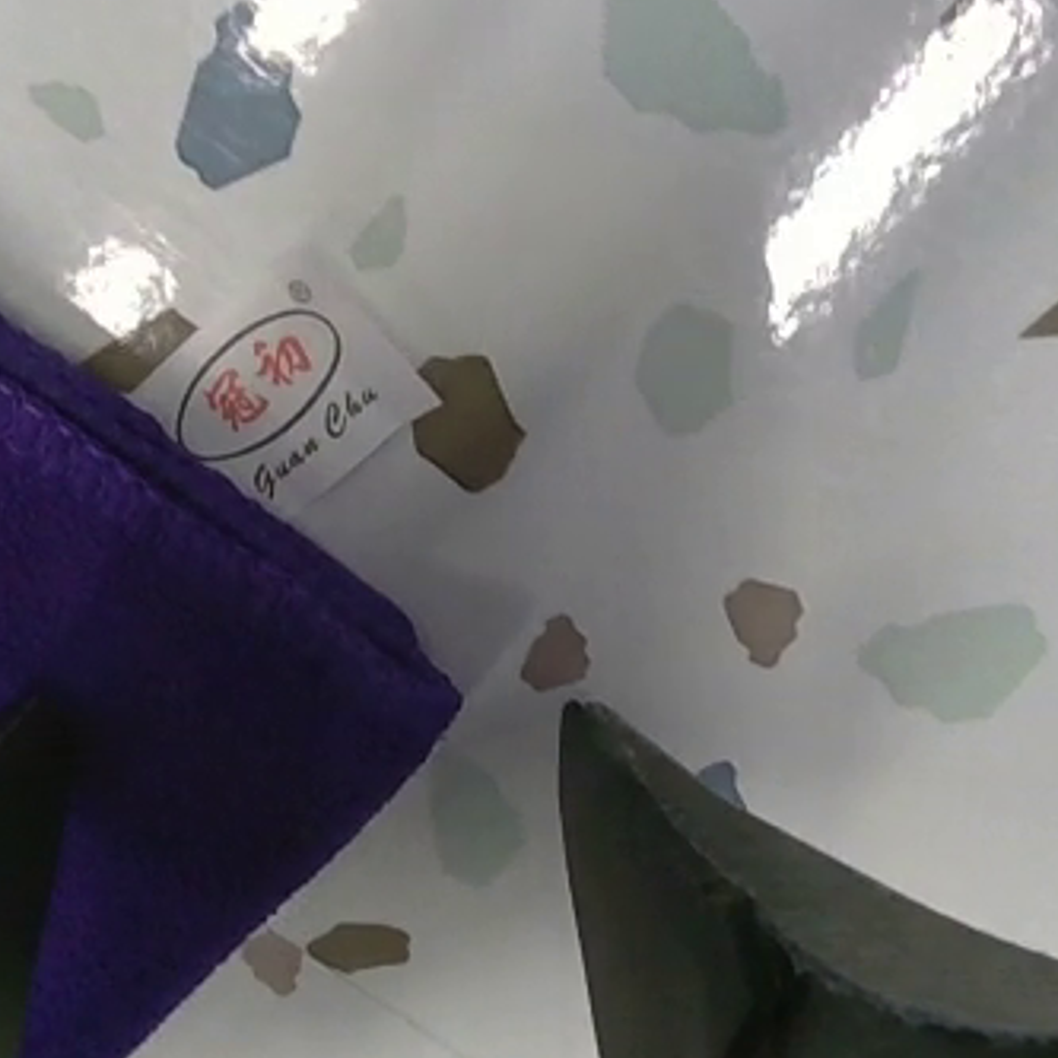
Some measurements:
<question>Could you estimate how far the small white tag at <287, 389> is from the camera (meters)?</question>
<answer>Maybe 0.141 m.</answer>
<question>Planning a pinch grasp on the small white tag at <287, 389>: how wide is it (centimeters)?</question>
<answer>Probably around 2.6 cm.</answer>
